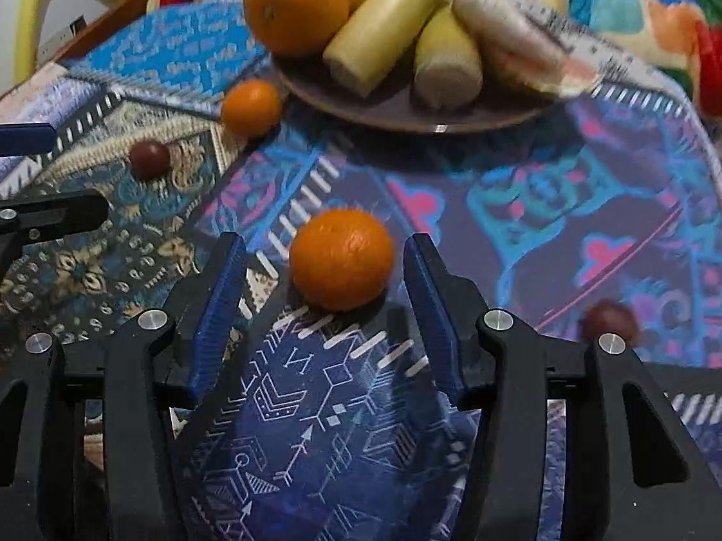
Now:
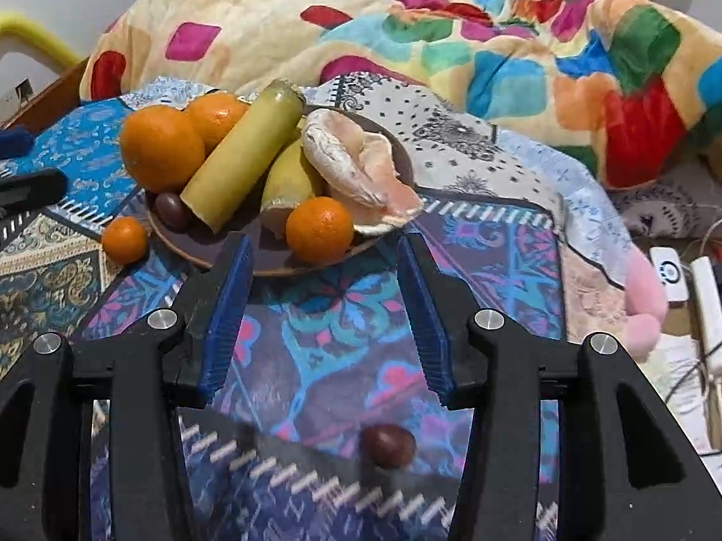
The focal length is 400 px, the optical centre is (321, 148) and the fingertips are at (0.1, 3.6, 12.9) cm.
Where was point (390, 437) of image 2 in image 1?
[615, 315]
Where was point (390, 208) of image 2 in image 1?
[564, 71]
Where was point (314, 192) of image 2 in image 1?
[477, 54]
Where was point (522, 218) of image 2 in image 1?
[665, 107]
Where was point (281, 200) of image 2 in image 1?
[442, 60]
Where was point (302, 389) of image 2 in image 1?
[506, 269]
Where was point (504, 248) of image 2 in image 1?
[658, 131]
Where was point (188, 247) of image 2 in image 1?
[341, 108]
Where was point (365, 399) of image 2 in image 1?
[574, 278]
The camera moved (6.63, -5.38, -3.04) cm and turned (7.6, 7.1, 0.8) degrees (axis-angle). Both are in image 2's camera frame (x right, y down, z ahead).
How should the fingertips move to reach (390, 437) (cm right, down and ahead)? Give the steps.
Same point in image 1: (615, 315)
Lens distortion: too large to triangulate
Estimated depth ≈ 14.1 cm
Right of the camera ≈ 3.1 cm
Down from the camera ≈ 12.9 cm
From the fingertips = (right, down, depth) − fingertips = (3.1, 12.9, 14.1) − (0.1, 3.6, 12.9) = (3.0, 9.3, 1.2) cm
Would closing now pinch that exact spot? no
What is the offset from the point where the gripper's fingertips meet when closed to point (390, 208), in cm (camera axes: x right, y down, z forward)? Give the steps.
Same point in image 1: (564, 71)
Lens distortion: too large to triangulate
Estimated depth ≈ 23.1 cm
Right of the camera = (x − centre x) × depth / focal length = (390 − 321) × 23.1 / 400 = 4.0 cm
Down from the camera = (y − centre y) × depth / focal length = (208 − 148) × 23.1 / 400 = 3.5 cm
From the fingertips = (right, down, depth) − fingertips = (4.0, 3.5, 23.1) − (0.1, 3.6, 12.9) = (3.9, -0.1, 10.2) cm
Would closing now pinch that exact spot? no
